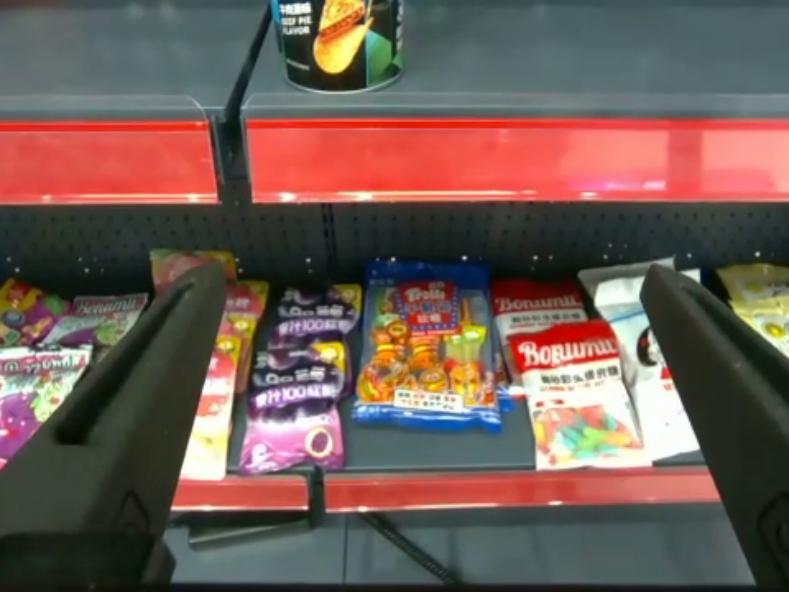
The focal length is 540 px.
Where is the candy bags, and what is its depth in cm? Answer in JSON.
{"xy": [423, 336], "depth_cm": 63.0}
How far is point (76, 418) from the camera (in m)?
0.08
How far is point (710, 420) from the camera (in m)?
0.10
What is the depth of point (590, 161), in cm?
26.4
